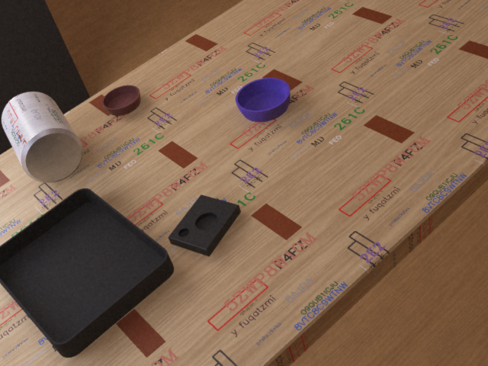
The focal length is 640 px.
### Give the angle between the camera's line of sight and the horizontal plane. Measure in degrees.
~42°

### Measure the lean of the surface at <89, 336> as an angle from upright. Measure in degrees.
~0°

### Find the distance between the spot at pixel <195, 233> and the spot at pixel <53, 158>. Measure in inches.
~8.6 in

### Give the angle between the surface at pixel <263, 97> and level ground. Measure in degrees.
~0°

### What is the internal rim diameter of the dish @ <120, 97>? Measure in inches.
~1.9 in

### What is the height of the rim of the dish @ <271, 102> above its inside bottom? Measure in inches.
~0.7 in

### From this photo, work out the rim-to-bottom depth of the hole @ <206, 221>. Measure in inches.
~0.2 in

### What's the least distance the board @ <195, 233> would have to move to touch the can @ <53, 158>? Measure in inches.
~6.9 in

